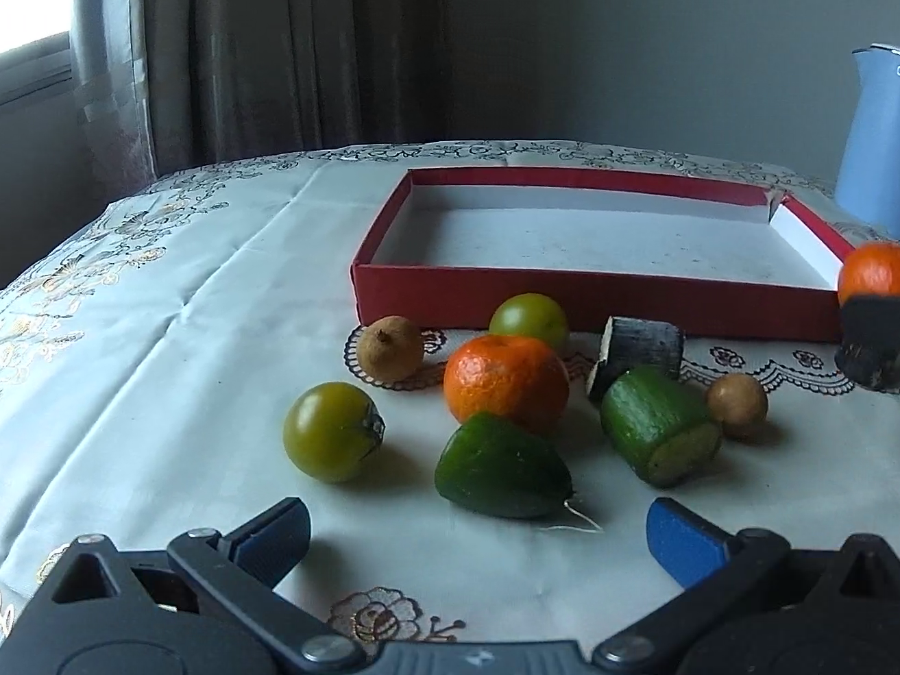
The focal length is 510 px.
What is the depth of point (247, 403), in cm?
20.6
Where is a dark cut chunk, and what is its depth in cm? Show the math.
Position in the image: (634, 352)
Edges: (597, 359), (680, 369)
Size in the image = sqrt((680 - 597)^2 + (369 - 359)^2) = 84 px
Real size: about 3.3 cm
Distance = focal length * real size / size in the image = 510 * 3.3 / 84 = 20.0 cm
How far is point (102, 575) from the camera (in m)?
0.074
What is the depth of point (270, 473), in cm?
17.5
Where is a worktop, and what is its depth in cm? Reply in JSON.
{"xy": [151, 368], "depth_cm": 22.8}
